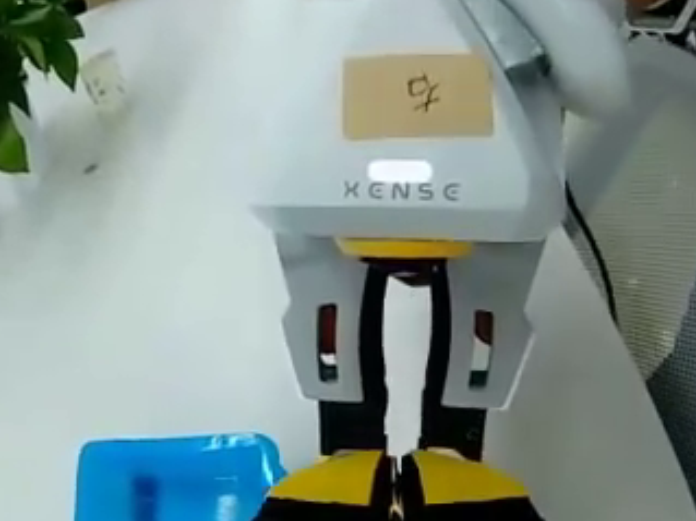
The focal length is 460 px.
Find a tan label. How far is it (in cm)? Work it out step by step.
Location: (400, 94)
Edge pixels: (342, 97), (491, 94)
Apparent size = √((491 - 342)² + (97 - 94)²) = 149 px
Physical size ≈ 2.6 cm
Distance = focal length · physical size / apparent size = 460 · 2.6 / 149 = 8.0 cm
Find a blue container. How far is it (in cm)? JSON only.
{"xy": [158, 502], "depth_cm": 22.4}
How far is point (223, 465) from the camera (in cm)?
21.8
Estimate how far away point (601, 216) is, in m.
0.355
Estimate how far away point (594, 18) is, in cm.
7.5
